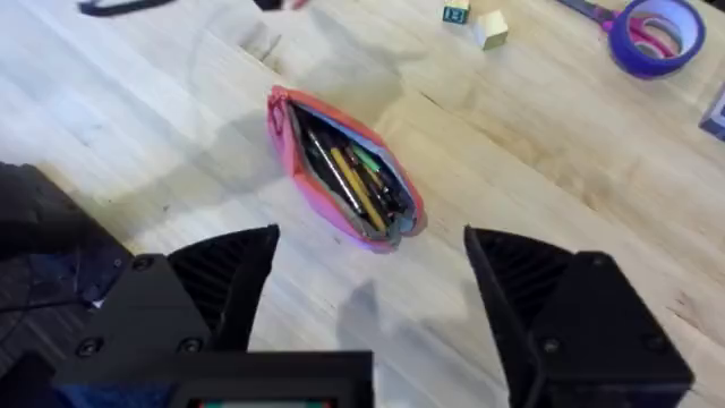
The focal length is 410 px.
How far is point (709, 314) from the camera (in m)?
0.448
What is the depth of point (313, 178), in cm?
42.9
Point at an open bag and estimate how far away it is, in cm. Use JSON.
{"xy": [340, 171], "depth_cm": 46.1}
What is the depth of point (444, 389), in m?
0.449
